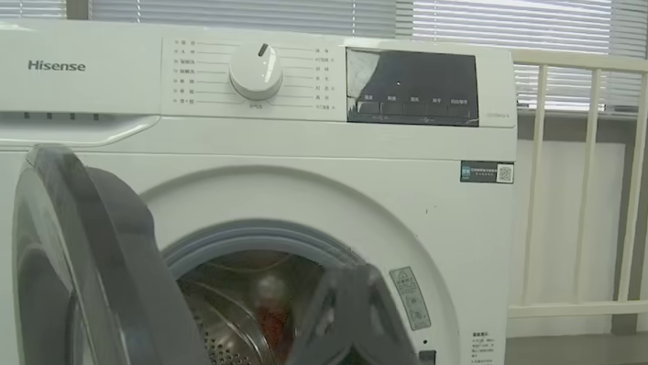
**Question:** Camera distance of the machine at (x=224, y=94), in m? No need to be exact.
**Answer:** 0.48 m

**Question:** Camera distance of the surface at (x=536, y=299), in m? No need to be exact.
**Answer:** 1.57 m

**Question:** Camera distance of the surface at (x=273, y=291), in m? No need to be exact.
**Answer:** 0.87 m

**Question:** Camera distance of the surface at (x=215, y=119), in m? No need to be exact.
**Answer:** 0.48 m

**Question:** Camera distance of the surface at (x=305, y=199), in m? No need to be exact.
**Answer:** 0.50 m

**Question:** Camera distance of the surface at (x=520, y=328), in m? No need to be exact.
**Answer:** 1.61 m

